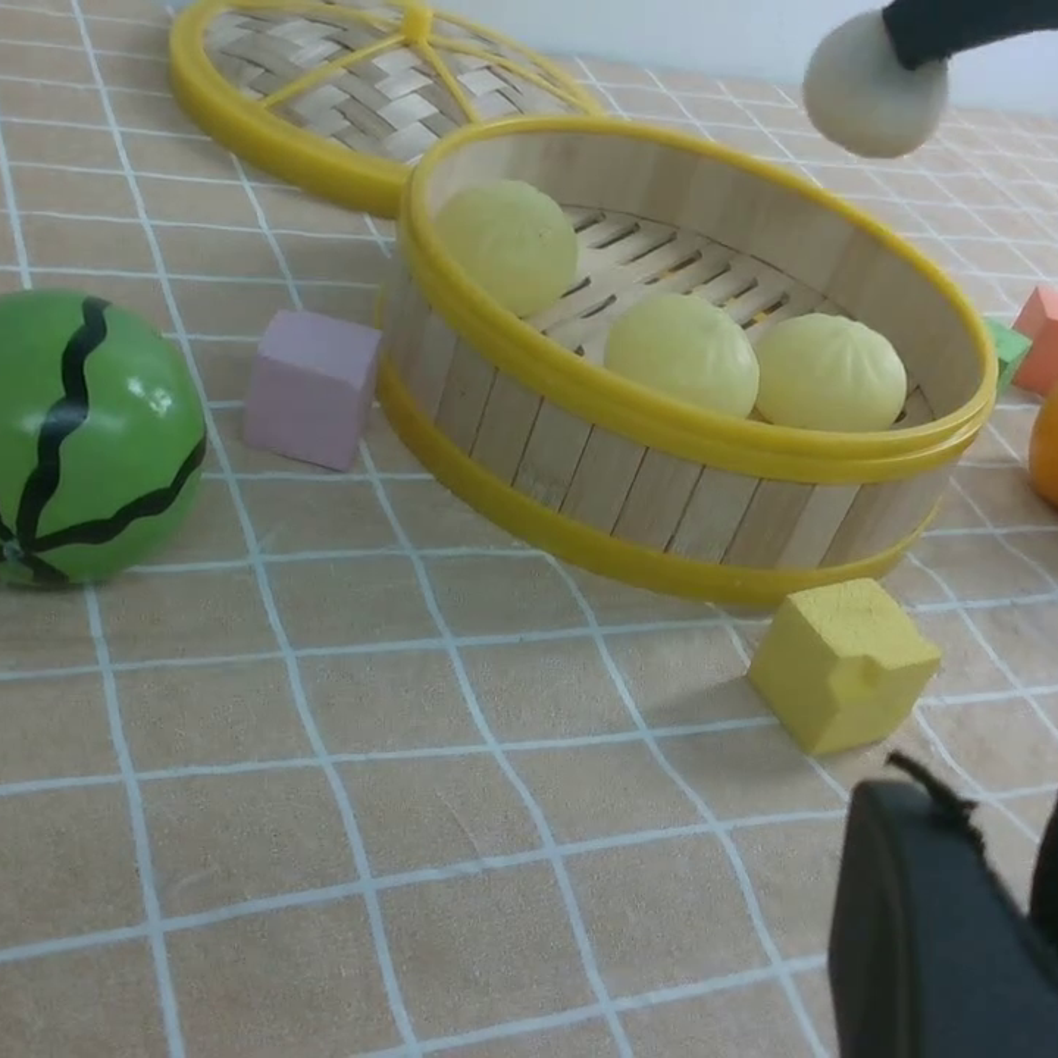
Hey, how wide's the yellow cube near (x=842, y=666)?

0.047 m.

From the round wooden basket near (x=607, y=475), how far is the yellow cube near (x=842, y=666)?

0.090 m.

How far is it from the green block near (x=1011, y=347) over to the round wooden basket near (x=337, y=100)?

0.309 m.

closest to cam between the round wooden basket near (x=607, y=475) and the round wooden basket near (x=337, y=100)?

The round wooden basket near (x=607, y=475).

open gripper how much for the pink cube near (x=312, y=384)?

0.037 m.

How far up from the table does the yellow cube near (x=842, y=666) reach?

0.036 m.

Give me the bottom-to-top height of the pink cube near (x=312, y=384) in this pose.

0.033 m.

